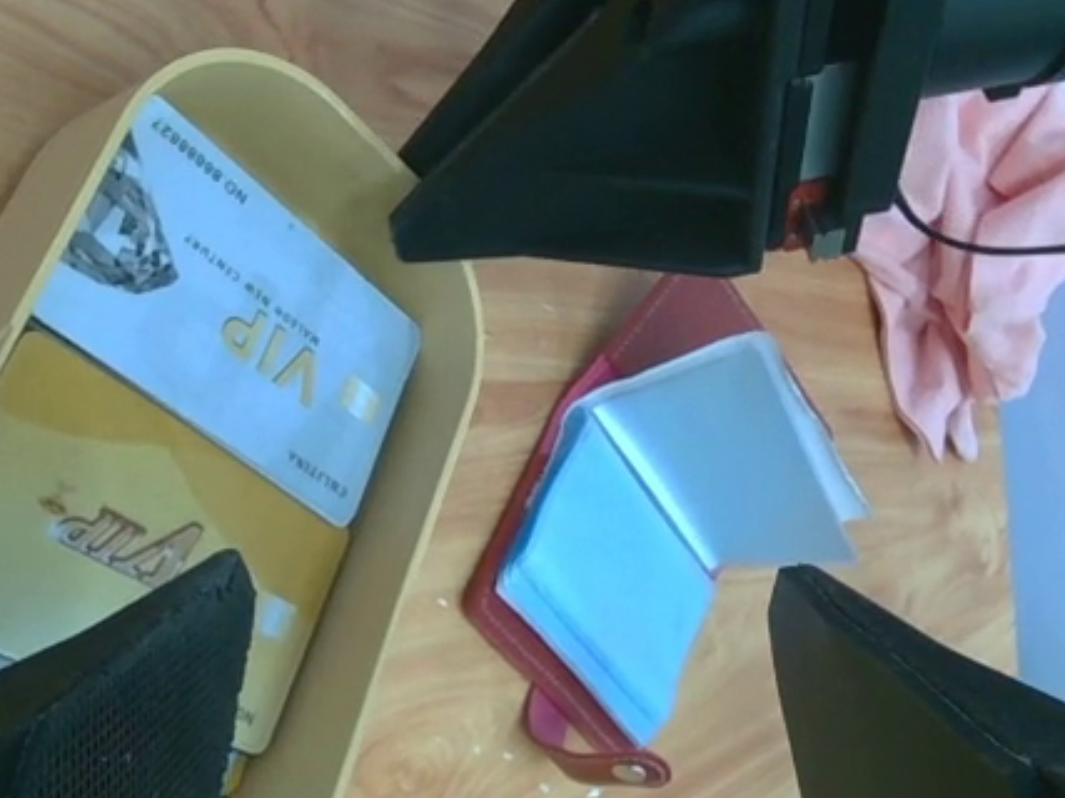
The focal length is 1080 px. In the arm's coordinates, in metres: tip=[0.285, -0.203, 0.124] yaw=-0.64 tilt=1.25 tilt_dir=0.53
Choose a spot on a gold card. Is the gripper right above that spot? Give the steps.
Gold card: pixel (91, 495)
Spot straight below the gripper: (88, 598)
Gap right in the picture: about -0.015 m
Gap up in the picture: about 0.018 m
Picture right, in the arm's axes = (cos(yaw), sin(yaw)) = (cos(-0.64), sin(-0.64)) = (0.802, -0.597)
Picture up, in the arm's axes = (-sin(yaw), cos(yaw)) = (0.597, 0.802)
Move = gap right * picture right + gap up * picture up = -0.015 * (0.802, -0.597) + 0.018 * (0.597, 0.802) = (-0.001, 0.023) m
New position = tip + move = (0.285, -0.203) + (-0.001, 0.023) = (0.284, -0.180) m
Distance to move = sqrt((-0.001)^2 + 0.023^2) = 0.023 m
Lined up (within 0.02 m)? 0.023 >= 0.02, so no
